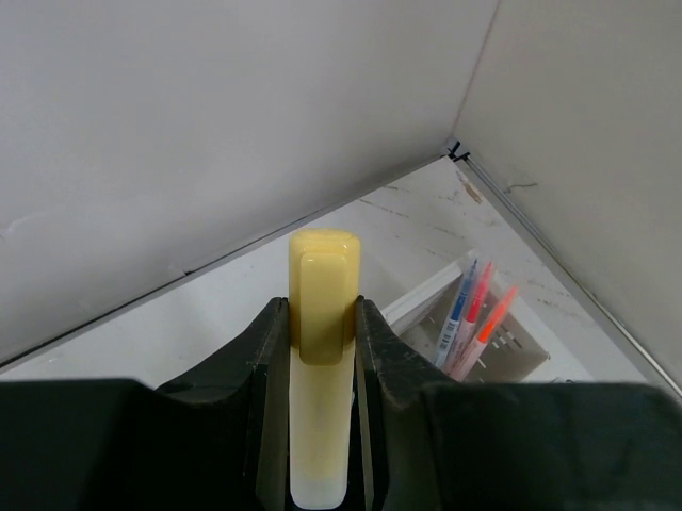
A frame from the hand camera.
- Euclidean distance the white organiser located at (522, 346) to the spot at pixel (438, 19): 11.5 inches
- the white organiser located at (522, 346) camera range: 11.0 inches
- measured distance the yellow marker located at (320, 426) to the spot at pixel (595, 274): 15.6 inches
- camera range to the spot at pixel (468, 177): 20.0 inches
